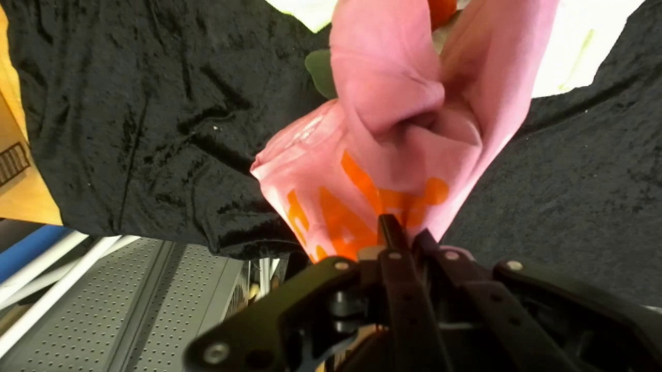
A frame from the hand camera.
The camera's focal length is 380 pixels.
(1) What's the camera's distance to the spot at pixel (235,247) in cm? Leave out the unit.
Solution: 58.4
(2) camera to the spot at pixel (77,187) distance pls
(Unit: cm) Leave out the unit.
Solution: 55.7
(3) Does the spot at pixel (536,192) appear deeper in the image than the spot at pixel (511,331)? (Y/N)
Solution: Y
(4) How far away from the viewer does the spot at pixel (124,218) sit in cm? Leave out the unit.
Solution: 58.5
